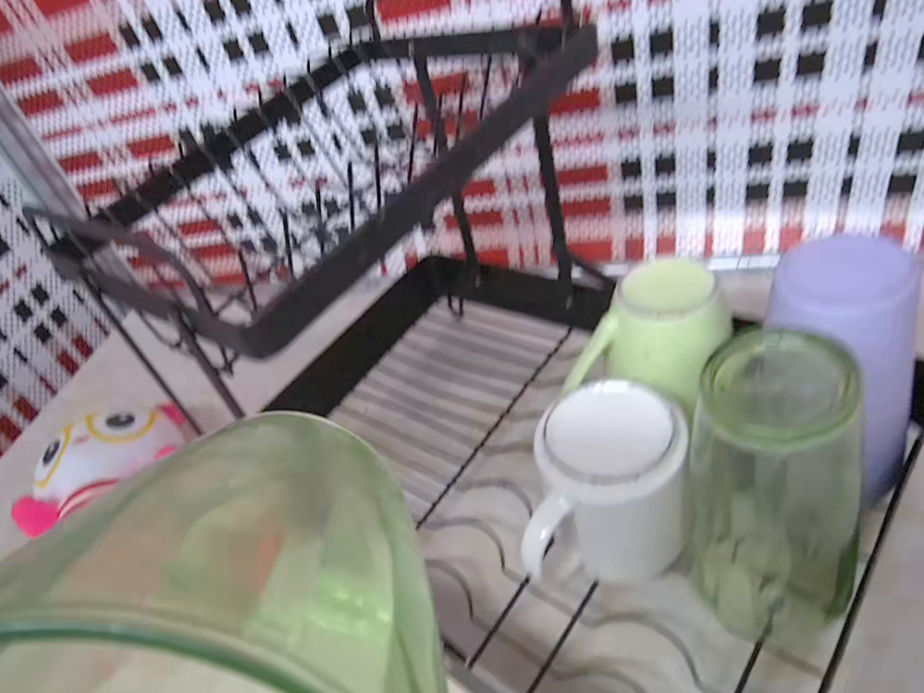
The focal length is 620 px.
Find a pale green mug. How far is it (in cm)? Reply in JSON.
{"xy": [667, 322], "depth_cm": 35.9}
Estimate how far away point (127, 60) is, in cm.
65.3
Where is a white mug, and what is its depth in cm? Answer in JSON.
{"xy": [611, 438], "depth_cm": 34.3}
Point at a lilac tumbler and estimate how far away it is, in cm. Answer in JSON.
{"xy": [845, 290], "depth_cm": 29.8}
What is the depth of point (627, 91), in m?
0.545
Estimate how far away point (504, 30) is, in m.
0.389
